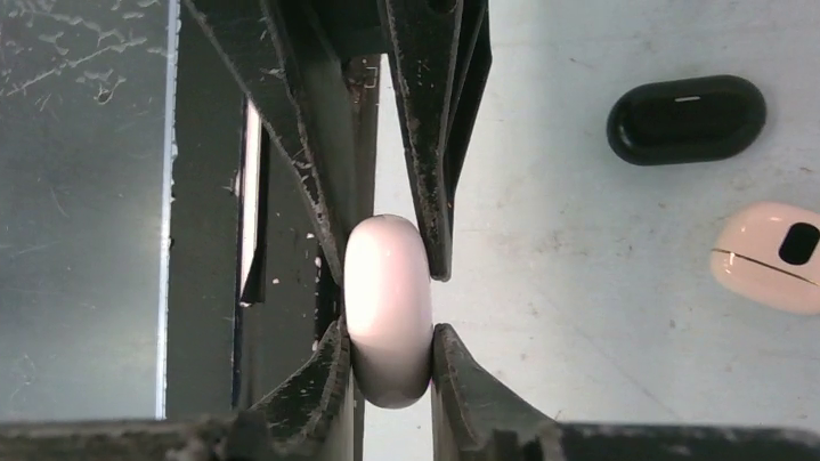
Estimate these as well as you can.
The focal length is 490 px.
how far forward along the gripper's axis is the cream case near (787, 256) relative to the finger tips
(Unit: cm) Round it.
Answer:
6cm
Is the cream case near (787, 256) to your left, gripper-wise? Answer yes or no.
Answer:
No
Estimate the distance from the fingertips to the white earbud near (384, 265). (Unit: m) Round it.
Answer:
0.03m
